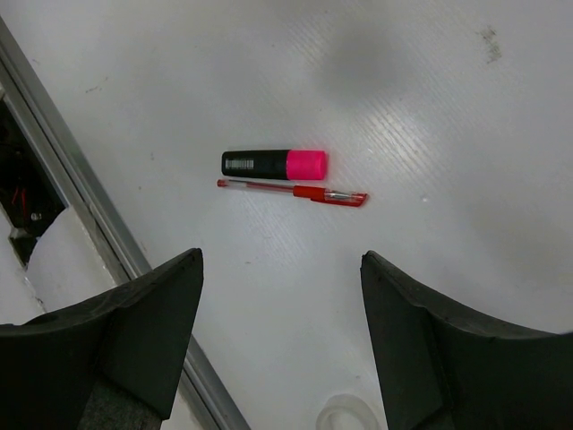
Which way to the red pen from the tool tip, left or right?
right
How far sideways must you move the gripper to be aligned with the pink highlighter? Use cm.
right: 0.2 cm
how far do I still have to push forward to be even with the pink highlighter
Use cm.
14.9 cm
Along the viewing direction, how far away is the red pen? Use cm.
30.9 cm
